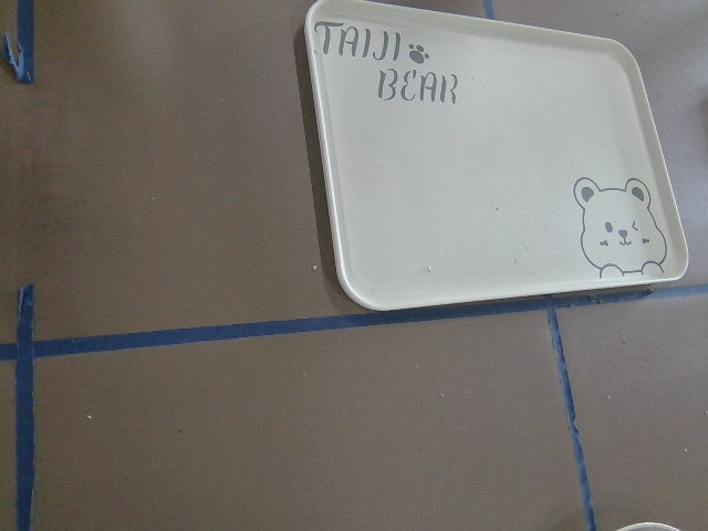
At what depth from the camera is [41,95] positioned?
338 millimetres

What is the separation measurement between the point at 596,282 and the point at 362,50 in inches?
11.71

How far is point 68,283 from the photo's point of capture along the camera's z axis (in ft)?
1.048

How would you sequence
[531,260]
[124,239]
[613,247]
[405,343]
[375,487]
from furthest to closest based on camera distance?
[613,247], [531,260], [405,343], [375,487], [124,239]

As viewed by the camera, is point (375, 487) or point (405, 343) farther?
point (405, 343)

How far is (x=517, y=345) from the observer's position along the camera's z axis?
1.416 feet

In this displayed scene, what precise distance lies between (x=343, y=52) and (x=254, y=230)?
0.177 metres

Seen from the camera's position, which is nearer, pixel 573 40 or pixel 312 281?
pixel 312 281

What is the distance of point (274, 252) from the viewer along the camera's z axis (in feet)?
1.222

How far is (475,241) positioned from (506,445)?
166 mm

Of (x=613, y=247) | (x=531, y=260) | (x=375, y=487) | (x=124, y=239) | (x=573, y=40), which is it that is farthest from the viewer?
(x=573, y=40)

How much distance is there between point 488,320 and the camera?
0.427m

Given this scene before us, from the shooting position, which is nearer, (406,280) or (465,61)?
(406,280)

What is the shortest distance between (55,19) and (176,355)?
0.809 ft

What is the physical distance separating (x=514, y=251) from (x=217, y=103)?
27.4cm

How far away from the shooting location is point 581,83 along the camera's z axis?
1.733ft

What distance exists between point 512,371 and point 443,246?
4.64 inches

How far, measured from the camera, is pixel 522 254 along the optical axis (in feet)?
1.485

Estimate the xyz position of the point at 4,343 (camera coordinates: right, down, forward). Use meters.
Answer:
(-0.205, 0.044, 0.300)

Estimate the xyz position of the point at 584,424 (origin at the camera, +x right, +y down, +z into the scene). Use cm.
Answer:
(19.6, 13.3, 43.9)

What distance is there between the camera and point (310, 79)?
0.415 m

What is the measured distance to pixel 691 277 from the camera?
531 mm

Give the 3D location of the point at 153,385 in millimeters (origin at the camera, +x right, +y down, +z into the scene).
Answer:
(-127, 74, 324)
